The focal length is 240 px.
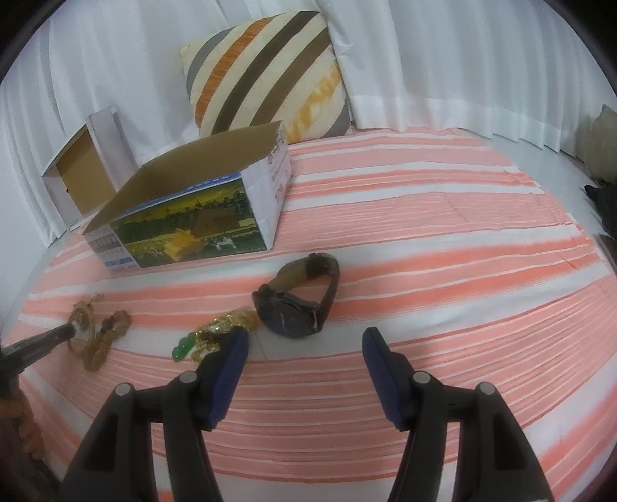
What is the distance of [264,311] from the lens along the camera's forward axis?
153mm

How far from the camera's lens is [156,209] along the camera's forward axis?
19.1 centimetres

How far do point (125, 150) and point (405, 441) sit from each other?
2.871 ft

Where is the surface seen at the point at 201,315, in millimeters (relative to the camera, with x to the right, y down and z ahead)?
(-88, 43, 187)

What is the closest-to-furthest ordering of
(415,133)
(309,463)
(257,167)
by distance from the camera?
1. (309,463)
2. (257,167)
3. (415,133)

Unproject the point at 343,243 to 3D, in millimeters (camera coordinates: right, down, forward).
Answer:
(36, -20, 217)

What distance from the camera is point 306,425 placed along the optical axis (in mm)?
113

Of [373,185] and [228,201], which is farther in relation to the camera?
[373,185]

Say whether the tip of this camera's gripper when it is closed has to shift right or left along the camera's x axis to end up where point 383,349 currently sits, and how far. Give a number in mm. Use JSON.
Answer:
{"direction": "right", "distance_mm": 32}

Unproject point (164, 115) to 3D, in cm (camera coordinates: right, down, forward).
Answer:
(-37.7, -40.4, 46.2)

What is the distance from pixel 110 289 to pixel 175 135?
1.580 feet

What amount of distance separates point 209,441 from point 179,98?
718 mm

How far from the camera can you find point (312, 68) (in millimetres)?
394

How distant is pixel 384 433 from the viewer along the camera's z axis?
0.10 metres

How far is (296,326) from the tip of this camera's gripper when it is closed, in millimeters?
20

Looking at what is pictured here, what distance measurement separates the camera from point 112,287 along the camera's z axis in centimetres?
24.5

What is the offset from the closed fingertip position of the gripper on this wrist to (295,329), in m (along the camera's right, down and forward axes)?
(-0.007, 0.004, 0.020)

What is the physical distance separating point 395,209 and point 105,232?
346mm

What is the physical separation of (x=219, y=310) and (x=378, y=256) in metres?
0.14

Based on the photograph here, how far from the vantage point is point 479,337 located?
0.408 feet

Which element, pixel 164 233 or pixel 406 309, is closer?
pixel 406 309

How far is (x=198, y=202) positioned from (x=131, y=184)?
26.6 cm

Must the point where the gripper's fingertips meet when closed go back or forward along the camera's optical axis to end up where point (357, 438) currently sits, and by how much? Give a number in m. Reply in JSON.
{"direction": "back", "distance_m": 0.027}

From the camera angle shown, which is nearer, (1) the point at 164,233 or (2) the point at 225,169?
(1) the point at 164,233

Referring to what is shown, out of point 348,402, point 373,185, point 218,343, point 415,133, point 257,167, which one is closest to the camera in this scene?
point 348,402

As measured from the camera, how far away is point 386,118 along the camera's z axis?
1.525 feet

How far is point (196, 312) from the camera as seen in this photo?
0.19 m
